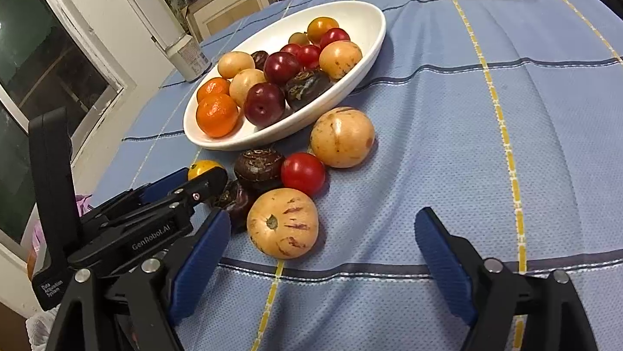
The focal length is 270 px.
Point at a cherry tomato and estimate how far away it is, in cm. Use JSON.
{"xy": [303, 173], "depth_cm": 17.1}
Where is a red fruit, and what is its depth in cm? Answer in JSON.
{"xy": [336, 34], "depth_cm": 25.9}
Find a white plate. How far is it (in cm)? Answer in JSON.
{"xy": [363, 21], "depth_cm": 28.4}
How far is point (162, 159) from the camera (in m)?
0.333
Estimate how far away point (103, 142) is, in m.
1.028
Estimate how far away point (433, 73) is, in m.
0.211
